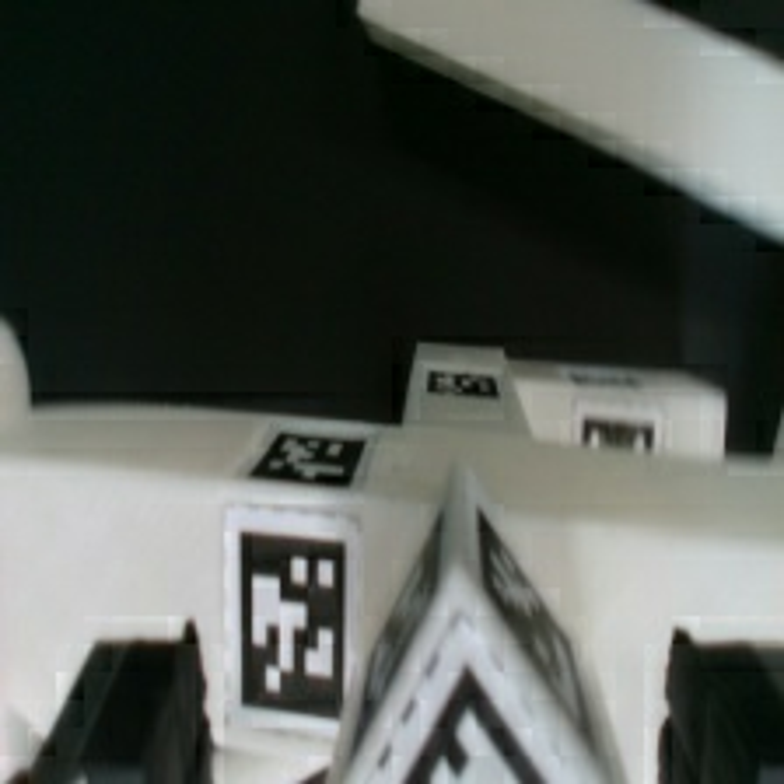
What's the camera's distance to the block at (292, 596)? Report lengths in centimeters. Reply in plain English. The block at (292, 596) appears at a camera distance of 10.2 cm.
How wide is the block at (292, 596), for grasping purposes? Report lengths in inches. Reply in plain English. The width of the block at (292, 596) is 1.0 in.
